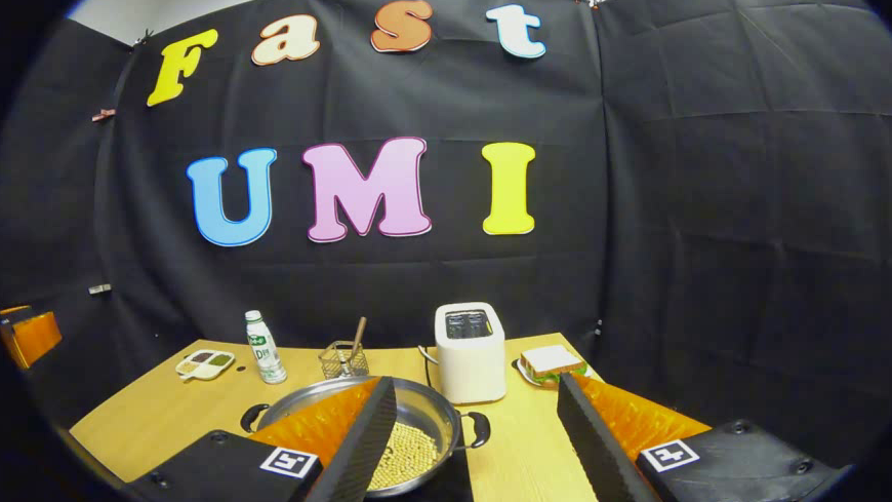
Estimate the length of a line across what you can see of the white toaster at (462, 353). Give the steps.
True size ≈ 12.3 cm
Opposite edges: (436, 356), (506, 350)
Apparent size = √((506 − 436)² + (356 − 350)²) = 70 px
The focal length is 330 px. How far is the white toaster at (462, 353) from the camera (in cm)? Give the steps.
Depth = focal length × true size / apparent size = 330 × 12.3 / 70 = 58.0 cm
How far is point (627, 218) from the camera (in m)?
0.989
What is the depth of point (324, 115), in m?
0.870
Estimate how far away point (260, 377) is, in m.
0.627
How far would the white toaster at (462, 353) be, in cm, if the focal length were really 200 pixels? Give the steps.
Depth = focal length × true size / apparent size = 200 × 12.3 / 70 = 35.1 cm
